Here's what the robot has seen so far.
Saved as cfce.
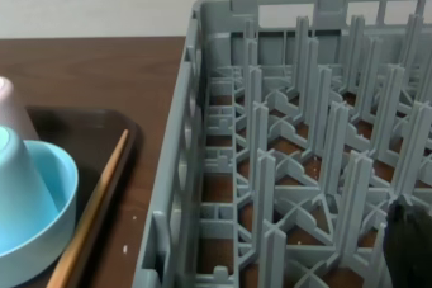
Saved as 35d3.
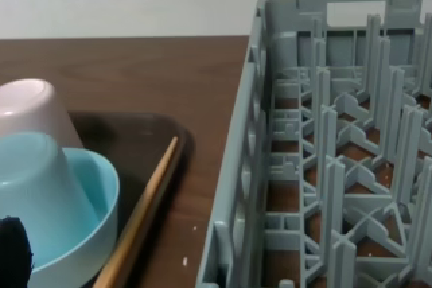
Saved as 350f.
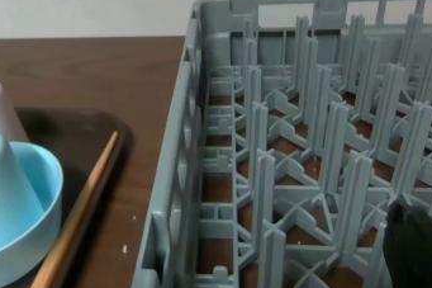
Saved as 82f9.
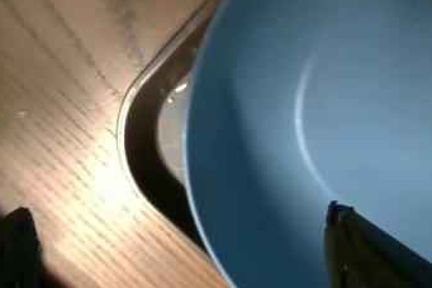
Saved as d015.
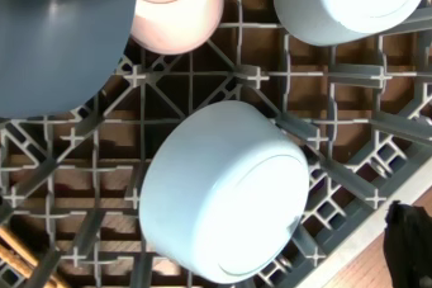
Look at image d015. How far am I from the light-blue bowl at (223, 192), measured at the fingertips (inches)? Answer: 5.3 inches
